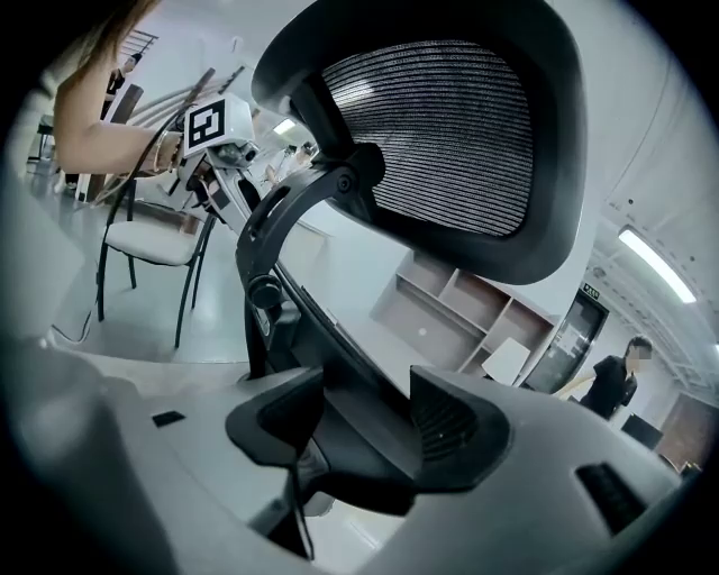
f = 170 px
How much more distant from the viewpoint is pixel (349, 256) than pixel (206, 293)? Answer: Around 0.59m.
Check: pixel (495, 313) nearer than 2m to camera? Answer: Yes.
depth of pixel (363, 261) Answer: Around 1.38m.
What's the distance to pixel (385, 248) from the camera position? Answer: Around 1.28m.
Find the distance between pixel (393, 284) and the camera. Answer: Around 1.11m.
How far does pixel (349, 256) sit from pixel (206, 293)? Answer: Around 1.13m.
